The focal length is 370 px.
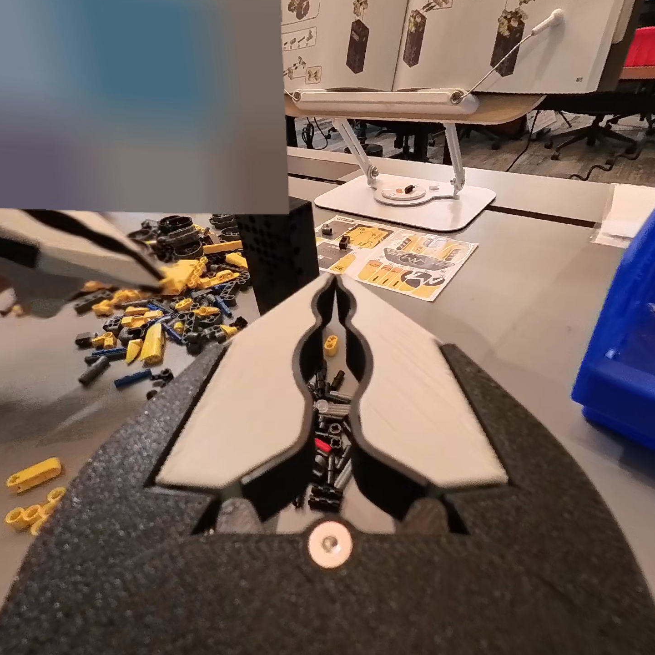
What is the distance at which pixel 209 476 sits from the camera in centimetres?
6.7

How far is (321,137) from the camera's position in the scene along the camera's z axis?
404.4cm

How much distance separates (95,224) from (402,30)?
0.343 meters

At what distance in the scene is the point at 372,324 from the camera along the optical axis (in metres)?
0.105

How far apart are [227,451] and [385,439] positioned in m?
0.030

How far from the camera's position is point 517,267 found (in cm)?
35.0

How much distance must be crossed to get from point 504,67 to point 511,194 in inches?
8.82

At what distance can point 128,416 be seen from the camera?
0.811ft

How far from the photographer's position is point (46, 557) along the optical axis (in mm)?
57

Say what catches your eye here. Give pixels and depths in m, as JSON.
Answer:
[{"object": "white stand", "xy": [410, 203], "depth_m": 0.484}, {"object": "sticker sheet", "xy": [395, 260], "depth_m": 0.382}, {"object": "black block", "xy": [282, 255], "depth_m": 0.254}, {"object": "pins", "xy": [329, 435], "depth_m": 0.216}, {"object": "open instruction booklet", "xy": [447, 9], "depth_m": 0.318}]

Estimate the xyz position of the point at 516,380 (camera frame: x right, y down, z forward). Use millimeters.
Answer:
(126, 35, 240)

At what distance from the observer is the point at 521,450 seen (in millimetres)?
70

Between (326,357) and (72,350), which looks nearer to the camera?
(326,357)

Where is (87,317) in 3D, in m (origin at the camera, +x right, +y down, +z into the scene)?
(-0.218, -0.010, 0.343)

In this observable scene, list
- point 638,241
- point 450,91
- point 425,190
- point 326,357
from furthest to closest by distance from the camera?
1. point 425,190
2. point 450,91
3. point 326,357
4. point 638,241

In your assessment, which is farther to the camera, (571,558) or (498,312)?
(498,312)

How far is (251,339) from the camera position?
9.9 centimetres
